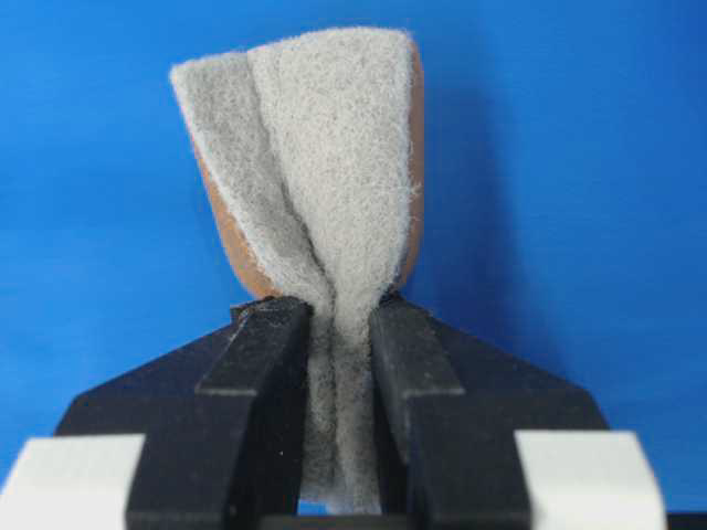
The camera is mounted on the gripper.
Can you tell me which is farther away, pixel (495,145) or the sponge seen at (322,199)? pixel (495,145)
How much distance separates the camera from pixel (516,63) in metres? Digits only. 0.183
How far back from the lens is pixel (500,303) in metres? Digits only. 0.172
